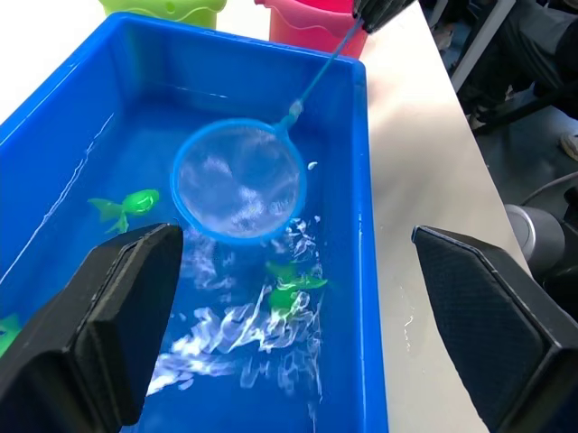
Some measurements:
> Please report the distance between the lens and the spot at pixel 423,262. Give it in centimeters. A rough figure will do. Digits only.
9
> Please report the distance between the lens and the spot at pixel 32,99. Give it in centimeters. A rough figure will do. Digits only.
17
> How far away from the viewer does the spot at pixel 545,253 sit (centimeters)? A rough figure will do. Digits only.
31
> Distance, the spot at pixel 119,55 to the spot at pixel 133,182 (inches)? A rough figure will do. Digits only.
4
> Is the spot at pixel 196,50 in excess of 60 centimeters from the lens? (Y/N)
N
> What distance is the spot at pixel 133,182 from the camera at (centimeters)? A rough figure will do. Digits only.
21
